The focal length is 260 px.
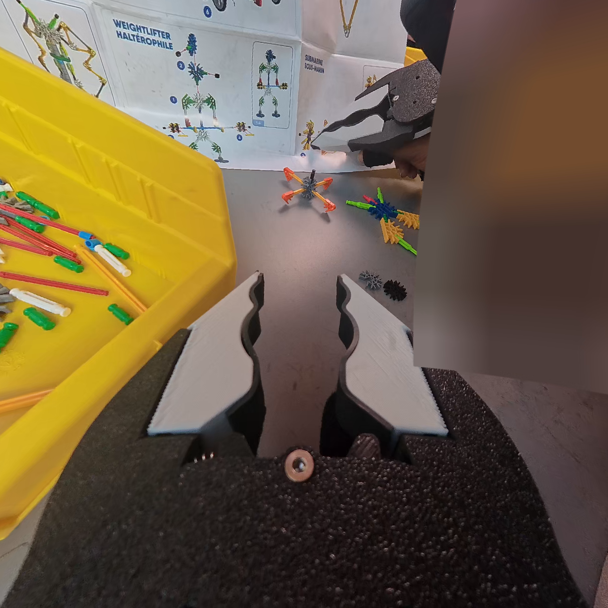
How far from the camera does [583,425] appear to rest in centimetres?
21.2

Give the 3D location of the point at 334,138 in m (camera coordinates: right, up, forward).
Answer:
(0.037, 0.201, 0.309)

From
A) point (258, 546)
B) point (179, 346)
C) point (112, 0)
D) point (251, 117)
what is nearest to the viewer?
point (258, 546)

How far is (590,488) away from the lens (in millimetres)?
183

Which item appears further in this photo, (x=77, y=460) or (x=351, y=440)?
(x=351, y=440)

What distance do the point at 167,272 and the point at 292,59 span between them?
0.921ft

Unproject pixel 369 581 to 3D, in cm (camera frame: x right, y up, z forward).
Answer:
(1.0, -4.2, 3.9)

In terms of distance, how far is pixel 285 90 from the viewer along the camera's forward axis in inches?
11.77

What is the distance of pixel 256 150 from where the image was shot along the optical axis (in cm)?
32.0

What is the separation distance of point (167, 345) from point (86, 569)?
0.056 meters

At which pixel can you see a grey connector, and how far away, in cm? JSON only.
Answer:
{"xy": [371, 279], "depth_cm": 24.6}

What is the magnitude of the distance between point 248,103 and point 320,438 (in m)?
0.353

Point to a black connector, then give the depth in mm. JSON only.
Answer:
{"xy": [395, 290], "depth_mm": 243}

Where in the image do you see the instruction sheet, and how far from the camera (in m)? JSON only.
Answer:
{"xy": [230, 82], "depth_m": 0.277}

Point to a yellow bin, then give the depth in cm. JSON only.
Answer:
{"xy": [131, 204], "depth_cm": 15.5}

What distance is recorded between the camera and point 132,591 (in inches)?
1.48

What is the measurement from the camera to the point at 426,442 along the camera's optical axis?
2.38 inches

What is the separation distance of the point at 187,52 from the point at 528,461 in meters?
0.454

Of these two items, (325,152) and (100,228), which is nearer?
(100,228)

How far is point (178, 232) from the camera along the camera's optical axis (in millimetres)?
155

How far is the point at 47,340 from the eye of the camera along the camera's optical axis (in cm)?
14.9

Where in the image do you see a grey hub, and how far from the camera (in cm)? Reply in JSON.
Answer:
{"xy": [309, 191], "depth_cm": 28.8}
